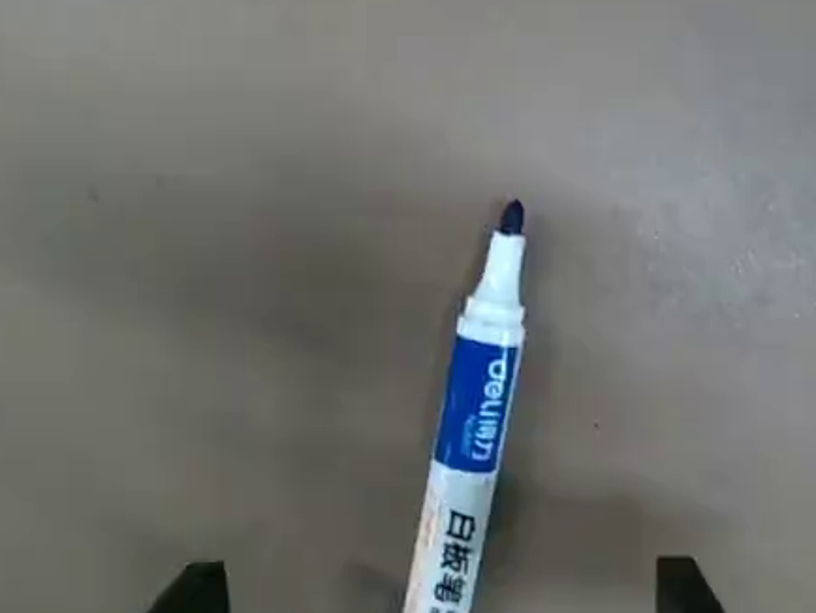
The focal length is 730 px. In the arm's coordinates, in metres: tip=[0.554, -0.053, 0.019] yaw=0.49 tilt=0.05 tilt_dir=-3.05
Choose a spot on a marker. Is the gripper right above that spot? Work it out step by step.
Marker: at (459, 486)
Going straight down, the gripper lands at: (451, 556)
Offset right in the picture: about 0.002 m
Offset up in the picture: about 0.017 m
Picture right, in the arm's axes = (cos(yaw), sin(yaw)) = (cos(0.49), sin(0.49)) = (0.882, 0.471)
Picture up, in the arm's axes = (-sin(yaw), cos(yaw)) = (-0.471, 0.882)
Move = offset right * picture right + offset up * picture up = 0.002 * (0.882, 0.471) + 0.017 * (-0.471, 0.882) = (-0.006, 0.016) m
Target = tip + move = (0.554, -0.053) + (-0.006, 0.016) = (0.548, -0.037) m
Distance to move = sqrt((-0.006)^2 + 0.016^2) = 0.017 m
Lined up (within 0.02 m)? 0.017 < 0.02, so yes
